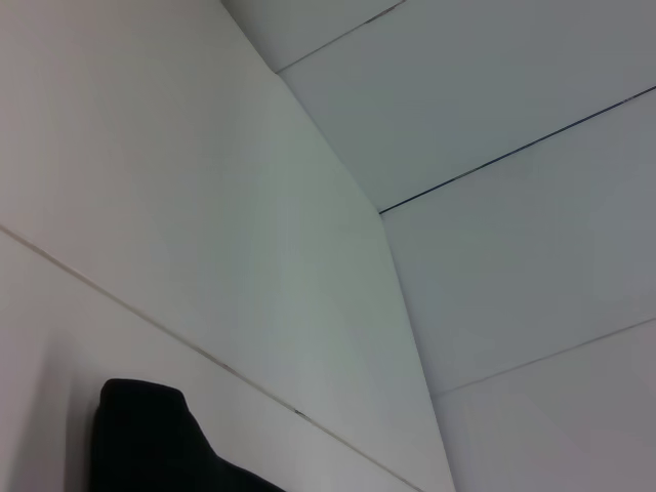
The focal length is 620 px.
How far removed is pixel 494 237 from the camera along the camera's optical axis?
1063 mm

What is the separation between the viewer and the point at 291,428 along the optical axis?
520 millimetres

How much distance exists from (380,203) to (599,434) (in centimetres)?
54.2

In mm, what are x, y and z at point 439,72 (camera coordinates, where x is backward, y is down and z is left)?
(-968, -274, -182)

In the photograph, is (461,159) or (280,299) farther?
(461,159)

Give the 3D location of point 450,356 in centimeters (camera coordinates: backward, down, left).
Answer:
(-100.7, 17.2, -20.8)

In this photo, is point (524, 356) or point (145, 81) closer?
point (145, 81)

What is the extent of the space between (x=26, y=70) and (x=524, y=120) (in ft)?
2.83

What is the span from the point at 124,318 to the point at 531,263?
0.78 metres

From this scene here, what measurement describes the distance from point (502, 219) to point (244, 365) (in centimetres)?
70.3

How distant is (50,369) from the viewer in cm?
31.3

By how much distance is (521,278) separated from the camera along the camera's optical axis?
1.00 metres

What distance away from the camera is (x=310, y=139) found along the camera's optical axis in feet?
3.12

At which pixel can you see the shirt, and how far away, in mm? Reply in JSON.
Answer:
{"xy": [155, 441], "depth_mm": 306}

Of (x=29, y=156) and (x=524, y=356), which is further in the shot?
(x=524, y=356)

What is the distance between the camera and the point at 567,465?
847mm

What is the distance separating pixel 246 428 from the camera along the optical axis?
0.46m

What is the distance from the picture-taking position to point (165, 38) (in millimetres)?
609
